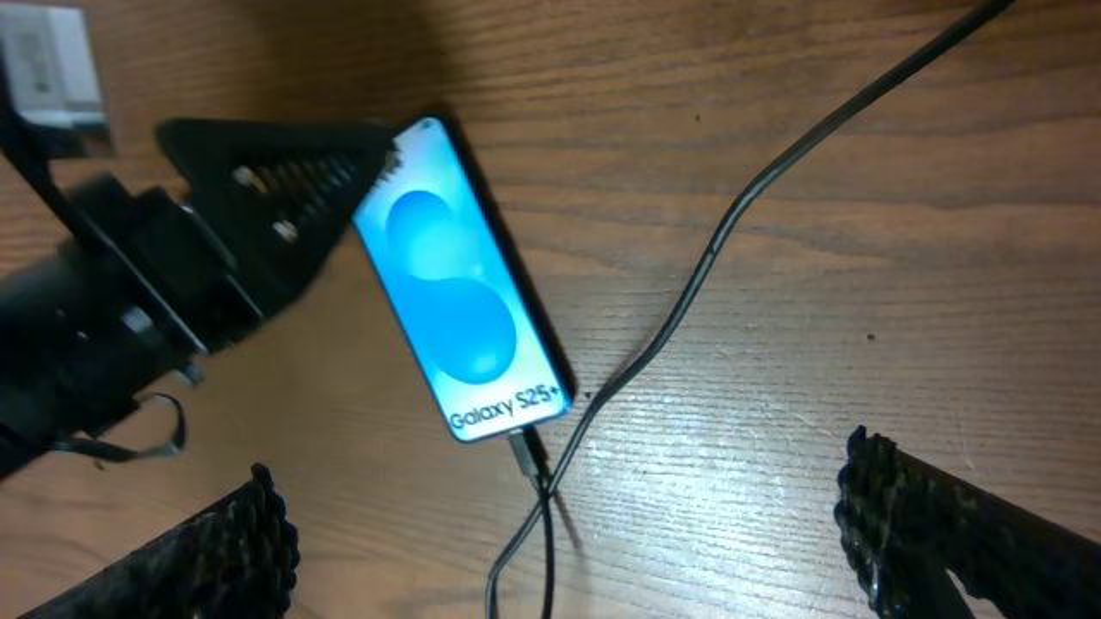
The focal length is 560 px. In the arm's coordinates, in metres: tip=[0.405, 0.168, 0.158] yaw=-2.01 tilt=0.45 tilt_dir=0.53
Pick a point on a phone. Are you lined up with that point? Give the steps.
Phone: pixel (453, 275)
Where the gripper would land: (687, 325)
Gap right in the picture: about -0.110 m
Gap up in the picture: about 0.019 m
Picture right, in the arm's axes = (cos(yaw), sin(yaw)) = (cos(-2.01), sin(-2.01)) = (-0.425, -0.905)
Picture up, in the arm's axes = (-sin(yaw), cos(yaw)) = (0.905, -0.425)
Move = gap right * picture right + gap up * picture up = -0.110 * (-0.425, -0.905) + 0.019 * (0.905, -0.425) = (0.064, 0.091) m
Goal = tip + move = (0.405, 0.168) + (0.064, 0.091) = (0.469, 0.259) m
Length of the move = sqrt(0.064^2 + 0.091^2) = 0.111 m
Lined up (within 0.02 m)? 0.111 >= 0.02, so no
